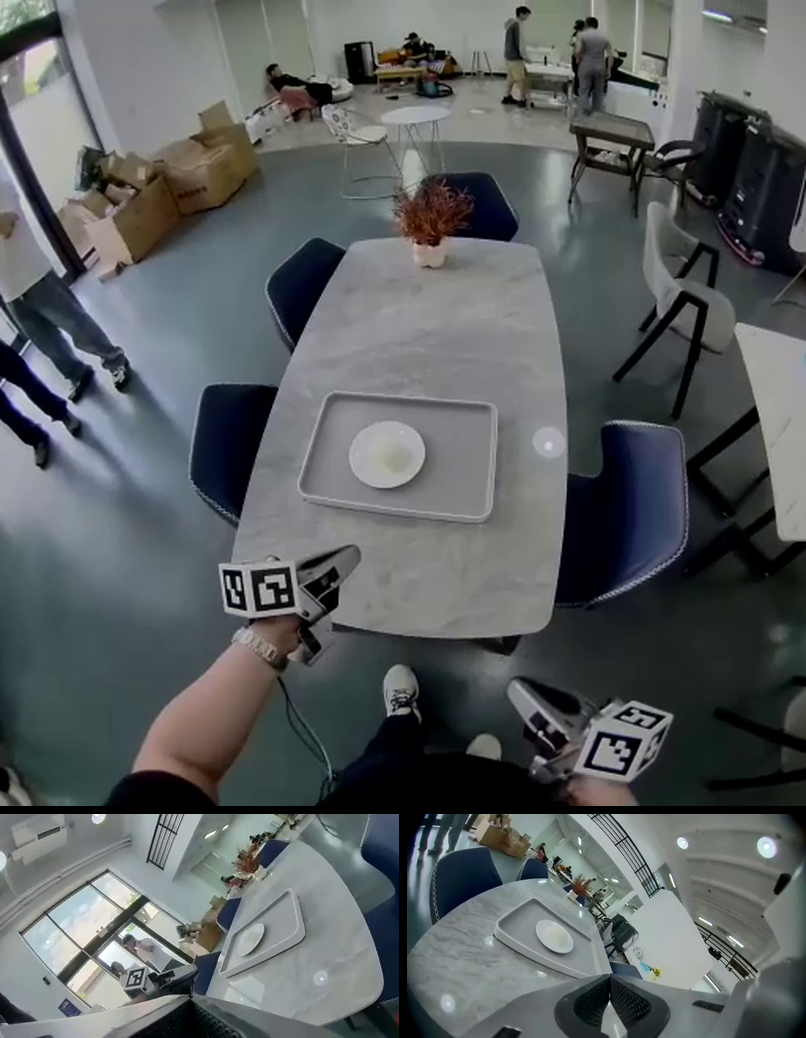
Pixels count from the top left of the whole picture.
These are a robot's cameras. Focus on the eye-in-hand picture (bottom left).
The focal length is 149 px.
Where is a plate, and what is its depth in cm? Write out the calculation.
Position in the image: (252, 937)
Endpoints: (238, 955), (261, 923)
Size in the image = √((261 − 238)² + (955 − 923)²) = 39 px
Real size ≈ 15.4 cm
Depth = focal length × real size ÷ size in the image = 149 × 15.4 ÷ 39 = 58.8 cm
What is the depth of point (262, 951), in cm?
45.5
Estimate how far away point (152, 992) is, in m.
0.321
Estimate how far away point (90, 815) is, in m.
3.402
